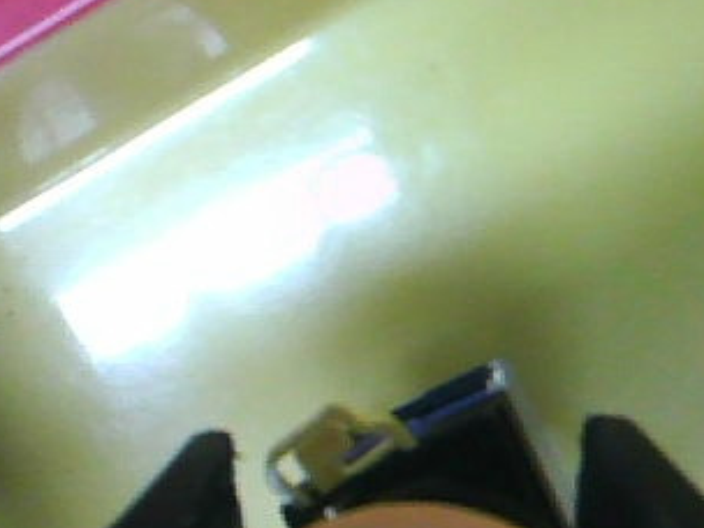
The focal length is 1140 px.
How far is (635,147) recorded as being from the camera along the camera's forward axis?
0.166 m

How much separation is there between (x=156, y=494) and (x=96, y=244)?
84mm

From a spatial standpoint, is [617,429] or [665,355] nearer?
[617,429]

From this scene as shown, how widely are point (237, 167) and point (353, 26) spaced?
28 millimetres

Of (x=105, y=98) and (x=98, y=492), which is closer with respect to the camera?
(x=105, y=98)

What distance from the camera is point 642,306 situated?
6.65 inches

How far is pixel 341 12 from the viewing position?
166 millimetres

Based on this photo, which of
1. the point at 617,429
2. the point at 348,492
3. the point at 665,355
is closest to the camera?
the point at 617,429

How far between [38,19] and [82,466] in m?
0.073

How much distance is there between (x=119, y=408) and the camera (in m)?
0.181

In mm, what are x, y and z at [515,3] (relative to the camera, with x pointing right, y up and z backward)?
(24, 38, -165)

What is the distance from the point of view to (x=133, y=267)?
177 mm

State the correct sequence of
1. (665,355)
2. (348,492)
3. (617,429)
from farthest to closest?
(665,355) → (348,492) → (617,429)

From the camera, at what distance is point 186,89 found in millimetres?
168

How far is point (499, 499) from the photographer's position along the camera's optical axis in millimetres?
151

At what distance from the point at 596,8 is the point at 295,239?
0.186 ft

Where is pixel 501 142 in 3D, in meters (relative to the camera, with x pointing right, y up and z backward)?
(0.022, 0.018, -0.168)

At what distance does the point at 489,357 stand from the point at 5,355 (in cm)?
7.5

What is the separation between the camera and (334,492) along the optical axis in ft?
0.488

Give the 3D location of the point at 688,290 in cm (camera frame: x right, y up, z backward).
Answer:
(5.0, -0.4, -16.8)

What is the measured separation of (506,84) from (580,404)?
0.049 m

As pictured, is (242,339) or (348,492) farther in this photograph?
(242,339)

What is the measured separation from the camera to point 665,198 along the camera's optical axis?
16.6 centimetres
